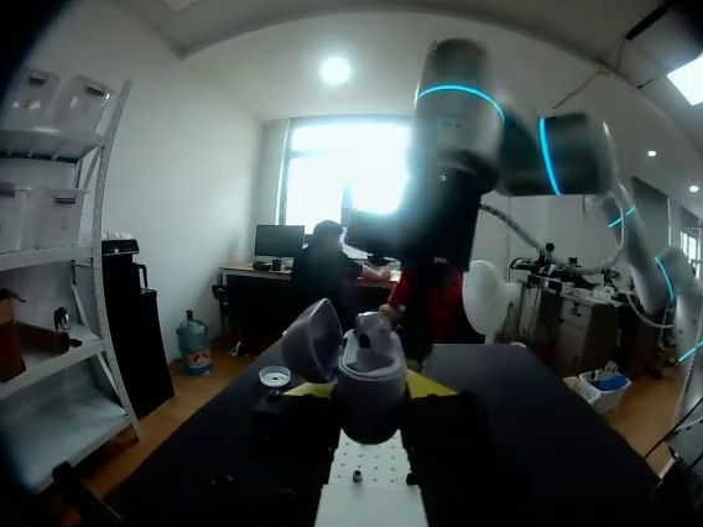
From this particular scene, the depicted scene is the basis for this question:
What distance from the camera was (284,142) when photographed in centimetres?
284.1

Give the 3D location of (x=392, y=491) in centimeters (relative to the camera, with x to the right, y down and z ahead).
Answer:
(3.9, 24.1, 19.3)

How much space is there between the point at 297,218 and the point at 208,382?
2.008 meters

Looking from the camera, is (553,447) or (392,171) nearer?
(553,447)

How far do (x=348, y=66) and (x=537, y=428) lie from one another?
8.112ft

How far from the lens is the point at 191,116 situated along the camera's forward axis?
167.2cm

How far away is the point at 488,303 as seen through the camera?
1.043m

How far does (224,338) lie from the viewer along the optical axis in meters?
2.380

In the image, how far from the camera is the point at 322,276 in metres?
1.783

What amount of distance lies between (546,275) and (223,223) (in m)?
2.952

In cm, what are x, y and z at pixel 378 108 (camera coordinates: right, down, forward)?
(26.1, -169.5, 246.8)

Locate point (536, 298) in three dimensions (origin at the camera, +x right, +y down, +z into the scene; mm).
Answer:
(1645, 304, 1886)

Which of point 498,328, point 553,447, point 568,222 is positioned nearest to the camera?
point 553,447

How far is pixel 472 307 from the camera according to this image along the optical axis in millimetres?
1067

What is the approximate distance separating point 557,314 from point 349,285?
5.478 ft

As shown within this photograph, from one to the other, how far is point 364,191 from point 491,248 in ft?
5.091

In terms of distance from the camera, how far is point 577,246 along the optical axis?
183.9 cm

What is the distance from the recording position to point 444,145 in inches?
7.28

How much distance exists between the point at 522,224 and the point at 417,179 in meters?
2.894

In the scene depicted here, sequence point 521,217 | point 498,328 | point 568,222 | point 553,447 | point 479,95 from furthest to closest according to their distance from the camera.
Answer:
point 521,217 > point 568,222 > point 498,328 > point 553,447 > point 479,95

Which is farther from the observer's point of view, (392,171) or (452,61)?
(392,171)

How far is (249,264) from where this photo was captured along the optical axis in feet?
8.650

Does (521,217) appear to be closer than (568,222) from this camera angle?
No
